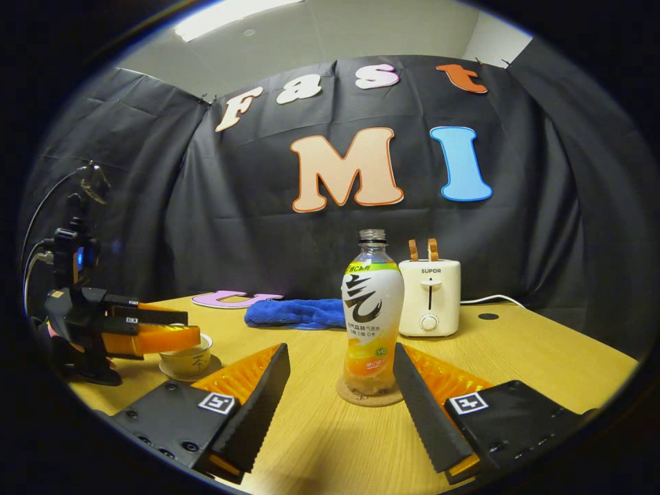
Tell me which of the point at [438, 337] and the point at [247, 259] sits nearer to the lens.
point at [438, 337]
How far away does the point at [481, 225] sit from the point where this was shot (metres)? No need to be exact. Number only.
0.62
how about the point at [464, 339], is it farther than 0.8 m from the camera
no
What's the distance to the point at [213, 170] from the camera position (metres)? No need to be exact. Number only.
0.98
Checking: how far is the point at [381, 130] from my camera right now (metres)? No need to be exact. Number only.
0.70
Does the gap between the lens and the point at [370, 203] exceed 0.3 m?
yes
